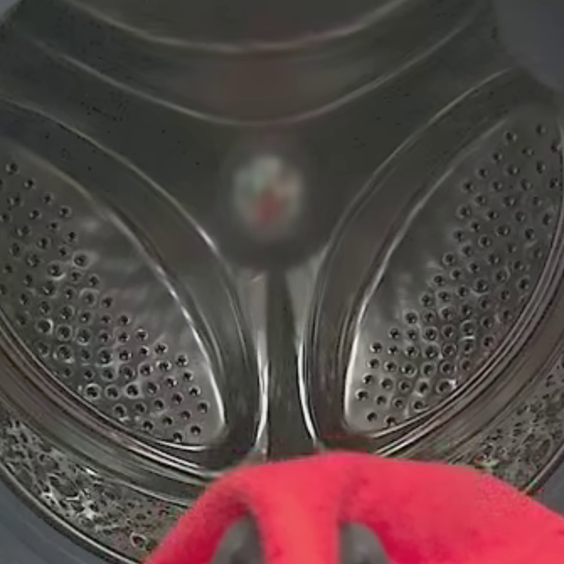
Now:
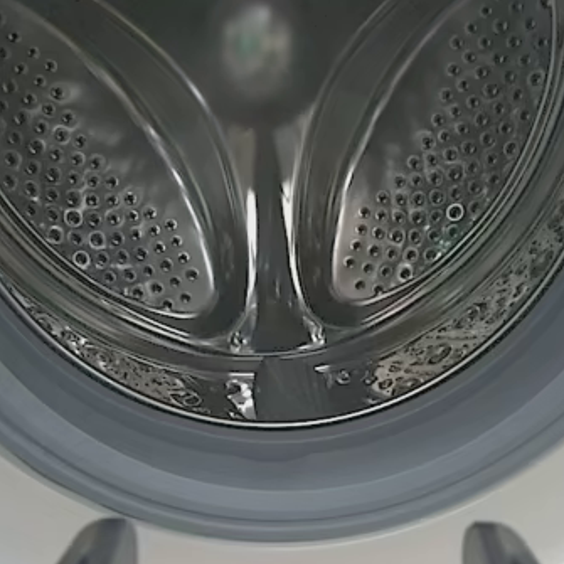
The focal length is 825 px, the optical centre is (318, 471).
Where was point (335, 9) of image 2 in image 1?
[345, 156]
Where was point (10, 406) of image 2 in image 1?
out of view
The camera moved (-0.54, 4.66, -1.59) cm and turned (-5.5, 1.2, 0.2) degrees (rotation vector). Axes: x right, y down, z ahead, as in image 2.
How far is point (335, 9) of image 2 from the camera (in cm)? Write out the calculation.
Match in image 1: (345, 156)
Lens distortion: too large to triangulate
Estimated depth ≈ 55.5 cm
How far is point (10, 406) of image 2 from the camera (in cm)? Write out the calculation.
Match in image 1: out of view, so can't triangulate
Estimated depth ≈ 32.7 cm
